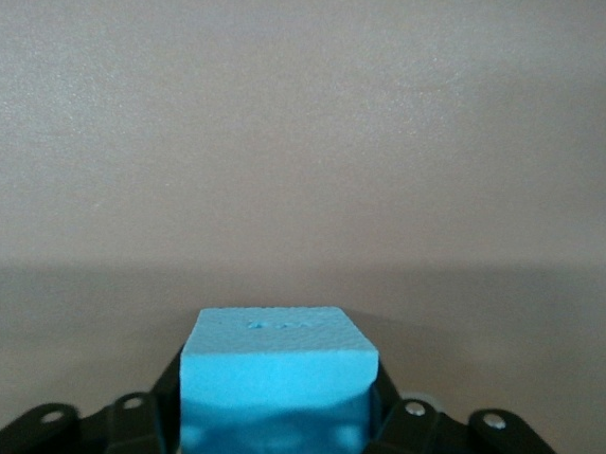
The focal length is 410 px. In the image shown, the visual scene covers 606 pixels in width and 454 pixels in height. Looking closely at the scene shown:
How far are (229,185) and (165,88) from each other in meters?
0.047

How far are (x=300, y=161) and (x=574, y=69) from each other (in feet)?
0.415

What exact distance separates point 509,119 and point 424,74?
0.138ft

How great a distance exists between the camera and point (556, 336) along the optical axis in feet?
0.611

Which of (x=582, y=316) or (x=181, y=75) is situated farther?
(x=582, y=316)

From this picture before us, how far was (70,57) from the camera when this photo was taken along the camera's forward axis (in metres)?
0.162

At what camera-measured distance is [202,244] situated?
17.2 centimetres

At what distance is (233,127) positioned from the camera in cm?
16.9

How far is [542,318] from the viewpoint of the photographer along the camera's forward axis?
0.185 metres

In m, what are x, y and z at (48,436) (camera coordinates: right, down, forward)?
(-0.063, 0.052, 0.101)

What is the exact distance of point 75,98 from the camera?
0.164 meters

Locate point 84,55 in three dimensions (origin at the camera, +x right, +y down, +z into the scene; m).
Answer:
(-0.087, -0.069, 0.163)

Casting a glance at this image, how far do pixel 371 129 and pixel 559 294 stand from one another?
11.4 centimetres

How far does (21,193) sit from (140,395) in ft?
0.336

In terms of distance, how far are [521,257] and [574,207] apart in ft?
0.107

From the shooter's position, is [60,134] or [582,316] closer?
[60,134]

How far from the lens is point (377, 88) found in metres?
0.171

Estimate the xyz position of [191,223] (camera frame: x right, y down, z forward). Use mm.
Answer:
(-46, -1, 171)

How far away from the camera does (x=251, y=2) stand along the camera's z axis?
165mm

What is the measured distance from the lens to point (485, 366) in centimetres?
18.5
